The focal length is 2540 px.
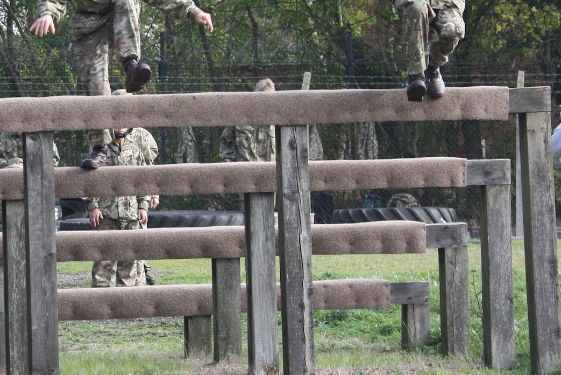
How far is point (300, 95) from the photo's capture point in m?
15.3

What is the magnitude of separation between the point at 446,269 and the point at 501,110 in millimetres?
2162

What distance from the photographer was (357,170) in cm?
1657

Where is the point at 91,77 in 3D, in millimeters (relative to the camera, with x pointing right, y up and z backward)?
(-1362, 793, -18266)

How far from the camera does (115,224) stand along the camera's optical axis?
23.9 meters

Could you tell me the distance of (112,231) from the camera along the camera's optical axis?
16278 mm

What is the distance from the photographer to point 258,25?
5660 centimetres

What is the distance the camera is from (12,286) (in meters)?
15.1

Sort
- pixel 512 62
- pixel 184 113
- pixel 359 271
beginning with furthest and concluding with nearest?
pixel 512 62, pixel 359 271, pixel 184 113

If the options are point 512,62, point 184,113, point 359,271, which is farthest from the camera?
point 512,62

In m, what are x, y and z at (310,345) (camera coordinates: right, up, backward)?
(0.18, -0.94, -15.28)

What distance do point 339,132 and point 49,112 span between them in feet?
96.0

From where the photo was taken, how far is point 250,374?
16.0 metres

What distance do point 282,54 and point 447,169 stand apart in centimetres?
2510

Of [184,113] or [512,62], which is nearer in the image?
[184,113]

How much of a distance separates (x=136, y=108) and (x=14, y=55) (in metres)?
27.3

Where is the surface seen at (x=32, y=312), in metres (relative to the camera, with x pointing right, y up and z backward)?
(-1.46, -0.73, -14.88)

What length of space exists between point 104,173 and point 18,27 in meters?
38.9

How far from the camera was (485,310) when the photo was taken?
1655cm

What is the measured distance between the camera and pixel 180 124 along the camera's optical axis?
15540 mm

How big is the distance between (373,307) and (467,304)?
672 mm

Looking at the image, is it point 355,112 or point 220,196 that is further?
point 220,196
